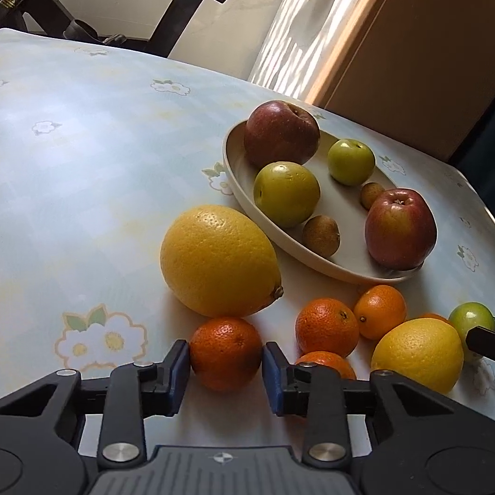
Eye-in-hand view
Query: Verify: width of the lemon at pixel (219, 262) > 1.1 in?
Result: Yep
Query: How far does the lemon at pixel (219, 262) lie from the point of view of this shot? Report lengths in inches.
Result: Approx. 6.1 in
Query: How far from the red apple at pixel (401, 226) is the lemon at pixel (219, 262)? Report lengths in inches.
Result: Approx. 6.0 in
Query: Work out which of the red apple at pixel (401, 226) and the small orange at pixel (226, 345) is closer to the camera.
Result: The small orange
